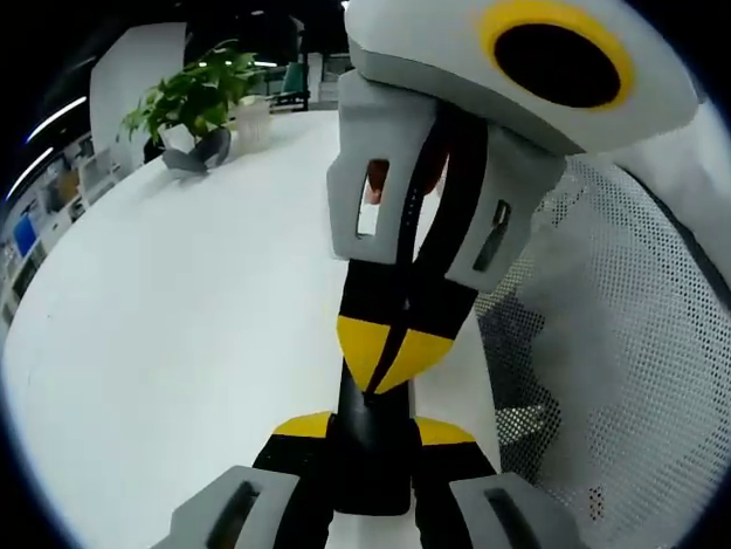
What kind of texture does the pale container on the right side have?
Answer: A mesh full of small holes
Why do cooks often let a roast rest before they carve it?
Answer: Resting helps the meat keep more of its juices when it is cut.
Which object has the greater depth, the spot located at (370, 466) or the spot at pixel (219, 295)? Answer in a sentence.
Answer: Seen from the camera, of the spot located at (370, 466) and the spot at pixel (219, 295) the further one is the spot at pixel (219, 295).
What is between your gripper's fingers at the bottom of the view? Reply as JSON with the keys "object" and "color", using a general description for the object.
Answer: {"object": "long narrow object", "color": "black"}
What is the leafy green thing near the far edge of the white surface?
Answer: It is a plant.
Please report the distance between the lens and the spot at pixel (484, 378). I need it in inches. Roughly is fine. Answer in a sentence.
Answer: The spot at pixel (484, 378) has a depth from the camera of 6 inches.
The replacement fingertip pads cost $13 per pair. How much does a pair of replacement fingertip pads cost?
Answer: $13 per pair
